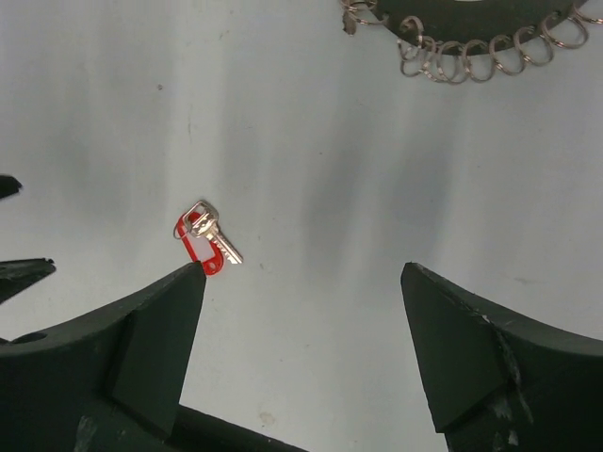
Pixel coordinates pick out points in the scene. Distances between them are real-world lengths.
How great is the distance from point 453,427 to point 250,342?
7.72 inches

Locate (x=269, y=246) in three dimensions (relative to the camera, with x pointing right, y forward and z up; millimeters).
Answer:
(-25, 256, -12)

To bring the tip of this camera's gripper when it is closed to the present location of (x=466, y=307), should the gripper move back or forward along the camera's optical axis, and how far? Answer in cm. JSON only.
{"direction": "back", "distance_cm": 5.6}

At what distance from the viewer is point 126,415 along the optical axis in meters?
0.09

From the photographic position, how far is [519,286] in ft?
0.70

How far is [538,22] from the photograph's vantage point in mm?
187

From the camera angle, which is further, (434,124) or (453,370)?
(434,124)

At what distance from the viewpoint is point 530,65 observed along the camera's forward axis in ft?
0.64

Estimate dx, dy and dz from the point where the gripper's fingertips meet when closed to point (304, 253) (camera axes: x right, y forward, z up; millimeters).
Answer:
(0, 100, 0)

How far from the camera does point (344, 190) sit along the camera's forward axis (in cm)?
23.4

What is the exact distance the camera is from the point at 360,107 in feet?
0.73

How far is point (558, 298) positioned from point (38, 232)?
0.40m

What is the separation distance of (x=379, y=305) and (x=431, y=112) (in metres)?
0.12

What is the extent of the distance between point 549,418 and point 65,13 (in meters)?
0.36

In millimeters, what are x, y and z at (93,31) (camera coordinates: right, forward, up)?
(-156, 268, 145)

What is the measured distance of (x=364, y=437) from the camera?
0.26 meters

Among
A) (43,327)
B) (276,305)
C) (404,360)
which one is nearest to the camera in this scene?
(404,360)

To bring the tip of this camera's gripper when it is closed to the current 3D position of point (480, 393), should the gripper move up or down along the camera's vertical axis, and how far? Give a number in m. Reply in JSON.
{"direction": "down", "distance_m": 0.021}

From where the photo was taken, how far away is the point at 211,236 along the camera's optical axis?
26.6 cm

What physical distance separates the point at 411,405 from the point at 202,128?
0.24m

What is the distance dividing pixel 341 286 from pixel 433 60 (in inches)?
5.80

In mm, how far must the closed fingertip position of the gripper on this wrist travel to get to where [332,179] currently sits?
100

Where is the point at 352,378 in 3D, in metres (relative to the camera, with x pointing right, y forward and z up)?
(0.033, 0.255, -0.104)

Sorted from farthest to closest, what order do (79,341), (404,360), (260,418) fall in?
(260,418) → (404,360) → (79,341)

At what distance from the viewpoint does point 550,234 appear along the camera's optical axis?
0.20 meters

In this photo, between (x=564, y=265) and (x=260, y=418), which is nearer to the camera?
(x=564, y=265)

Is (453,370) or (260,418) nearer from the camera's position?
(453,370)
